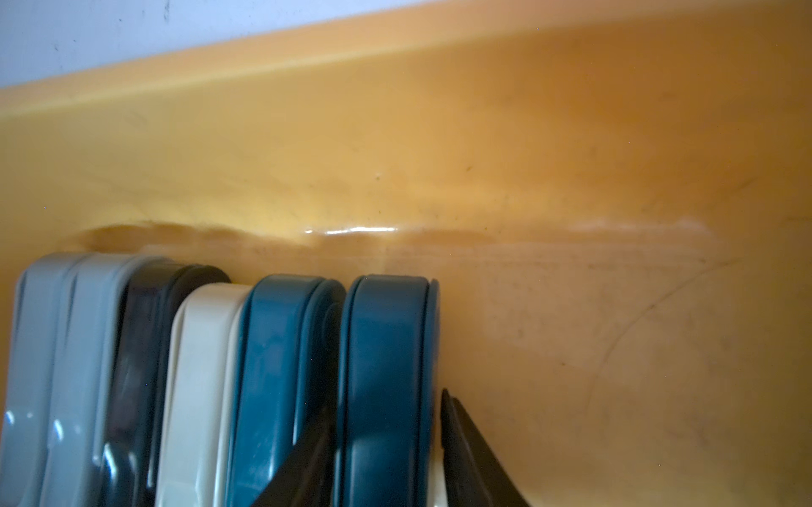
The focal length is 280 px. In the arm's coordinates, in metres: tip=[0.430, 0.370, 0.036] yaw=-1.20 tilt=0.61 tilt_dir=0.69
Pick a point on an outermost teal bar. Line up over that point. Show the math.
Outermost teal bar: at (386, 373)
Going straight down, the gripper lands at: (398, 415)
Gap right in the picture ≈ 0.000 m
Gap up in the picture ≈ 0.016 m
Picture right, in the arm's axes = (cos(yaw), sin(yaw)) = (cos(-1.20), sin(-1.20)) = (0.362, -0.932)
Picture up, in the arm's axes = (-sin(yaw), cos(yaw)) = (0.932, 0.362)
Move = gap right × picture right + gap up × picture up = 0.000 × (0.362, -0.932) + 0.016 × (0.932, 0.362) = (0.015, 0.006) m
Target = tip + move = (0.430, 0.370) + (0.015, 0.006) = (0.445, 0.376) m
Length of the move = √(0.015² + 0.006²) = 0.016 m
Lined up already (within 0.02 m)? 0.016 < 0.02, so yes
